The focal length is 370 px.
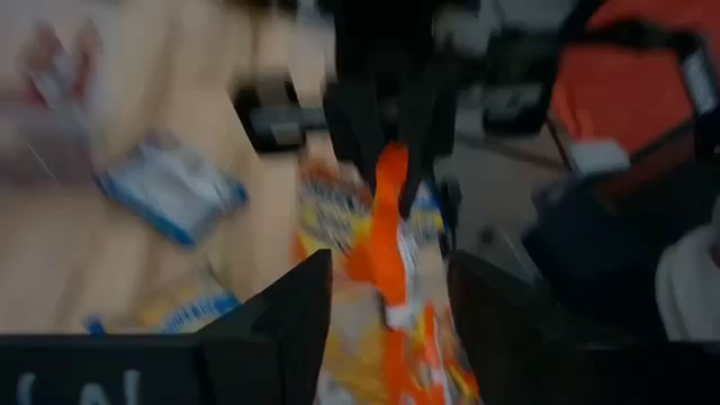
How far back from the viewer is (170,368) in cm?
3.4

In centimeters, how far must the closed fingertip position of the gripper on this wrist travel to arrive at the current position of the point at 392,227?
5.6

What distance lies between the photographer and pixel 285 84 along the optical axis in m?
0.219

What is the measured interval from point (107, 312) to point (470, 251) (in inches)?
66.37

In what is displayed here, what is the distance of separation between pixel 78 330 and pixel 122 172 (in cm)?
18.5

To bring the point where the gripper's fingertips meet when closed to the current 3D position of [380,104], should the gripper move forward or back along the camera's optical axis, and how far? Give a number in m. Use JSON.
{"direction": "forward", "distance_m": 0.096}

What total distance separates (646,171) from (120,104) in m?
1.313

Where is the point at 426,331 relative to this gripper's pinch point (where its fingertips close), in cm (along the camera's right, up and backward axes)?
(5.9, -11.5, -28.0)

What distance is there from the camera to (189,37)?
631 millimetres

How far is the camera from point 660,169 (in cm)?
104.1

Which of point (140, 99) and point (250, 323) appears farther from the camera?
point (140, 99)

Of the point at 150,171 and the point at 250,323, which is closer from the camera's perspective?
the point at 250,323

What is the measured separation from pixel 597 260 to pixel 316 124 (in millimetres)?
1189

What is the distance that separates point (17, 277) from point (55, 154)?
13.1 centimetres

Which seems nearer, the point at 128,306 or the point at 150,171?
the point at 128,306

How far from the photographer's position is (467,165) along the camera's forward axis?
2190 mm

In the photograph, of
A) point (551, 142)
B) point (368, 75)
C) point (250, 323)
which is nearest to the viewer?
point (250, 323)

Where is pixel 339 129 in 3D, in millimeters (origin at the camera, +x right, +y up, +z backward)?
(-13, 43, -206)

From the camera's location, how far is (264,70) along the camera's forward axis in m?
0.665

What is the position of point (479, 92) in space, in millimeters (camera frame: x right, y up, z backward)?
(68, 66, -212)

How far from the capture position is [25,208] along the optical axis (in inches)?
15.87

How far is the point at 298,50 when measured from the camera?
732 mm

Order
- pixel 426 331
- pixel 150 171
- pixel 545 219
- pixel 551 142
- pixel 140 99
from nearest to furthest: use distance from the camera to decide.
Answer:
1. pixel 426 331
2. pixel 150 171
3. pixel 140 99
4. pixel 545 219
5. pixel 551 142

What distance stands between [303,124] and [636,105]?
3.105 metres

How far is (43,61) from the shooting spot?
367mm

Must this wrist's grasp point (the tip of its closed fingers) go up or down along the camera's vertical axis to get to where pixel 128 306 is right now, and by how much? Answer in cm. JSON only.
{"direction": "down", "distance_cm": 9.1}

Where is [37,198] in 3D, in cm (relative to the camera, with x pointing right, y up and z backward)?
(-37.2, 0.9, -41.3)
